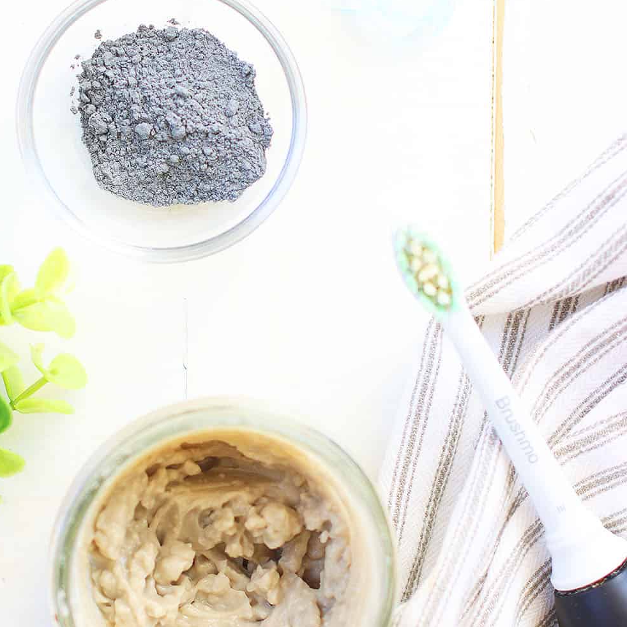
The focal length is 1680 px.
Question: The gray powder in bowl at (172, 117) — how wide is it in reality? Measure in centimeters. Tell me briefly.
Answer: Somewhere near 4.4cm.

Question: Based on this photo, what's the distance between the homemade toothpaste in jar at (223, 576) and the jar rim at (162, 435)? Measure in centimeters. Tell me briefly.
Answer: About 3.4cm.

